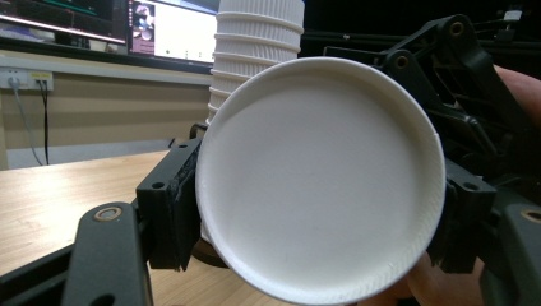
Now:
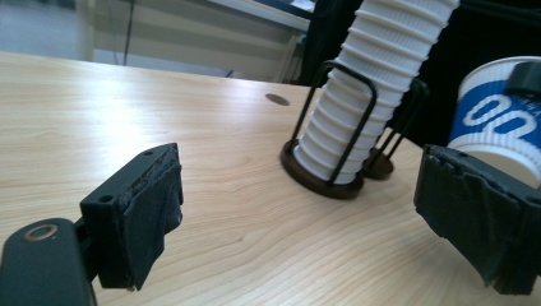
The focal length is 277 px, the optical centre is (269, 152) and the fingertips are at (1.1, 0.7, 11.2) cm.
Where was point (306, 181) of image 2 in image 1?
[209, 258]
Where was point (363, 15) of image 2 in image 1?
[219, 56]
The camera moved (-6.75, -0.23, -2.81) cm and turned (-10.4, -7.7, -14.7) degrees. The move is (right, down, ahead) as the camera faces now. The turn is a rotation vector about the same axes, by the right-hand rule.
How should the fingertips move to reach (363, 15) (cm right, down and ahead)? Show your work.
In image 1: (219, 56)
Lens distortion: small
With the camera's turn undone = (219, 56) rotated by (10.4, 7.7, 14.7) degrees = (288, -9)
Parallax in x = 288 - 363 = -75 px
Pixels from centre = 288 - 269 = 19 px
Depth = (focal length × move right - pixels from centre × move ahead) / parallax = (277 × (-6.75) - 19 × (-2.81)) / (-75) = (-1869.75 - (-53.39)) / (-75) = -1816.36 / (-75) = 24.2 cm
Right of the camera = (x - centre x) × depth / focal length = (363 - 269) × 24.2 / 277 = 8.2 cm
Down from the camera = (y - centre y) × depth / focal length = (15 - 152) × 24.2 / 277 = -12.0 cm
From the fingertips = (right, down, depth) - fingertips = (8.2, -12.0, 24.2) - (1.1, 0.7, 11.2) = (7.1, -12.7, 13.0) cm
Would the fingertips close on that exact spot? no
